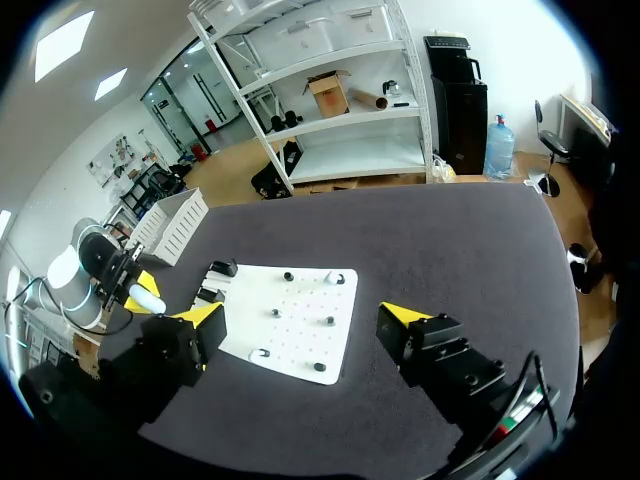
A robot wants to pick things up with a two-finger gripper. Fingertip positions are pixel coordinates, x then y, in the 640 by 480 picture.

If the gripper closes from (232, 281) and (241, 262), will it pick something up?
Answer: Yes

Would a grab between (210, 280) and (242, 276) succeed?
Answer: No

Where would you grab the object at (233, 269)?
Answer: [[213, 272], [245, 269]]

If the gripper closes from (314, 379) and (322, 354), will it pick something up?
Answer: Yes

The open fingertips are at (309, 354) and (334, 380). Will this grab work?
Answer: Yes

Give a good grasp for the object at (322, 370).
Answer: [[319, 380], [323, 355]]

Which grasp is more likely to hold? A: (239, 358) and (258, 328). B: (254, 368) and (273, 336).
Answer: B

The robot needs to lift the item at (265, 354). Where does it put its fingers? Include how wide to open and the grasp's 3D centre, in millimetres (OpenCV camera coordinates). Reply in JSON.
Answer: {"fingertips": [[261, 368], [267, 337]], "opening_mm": 46, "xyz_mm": [-58, 162, 249]}

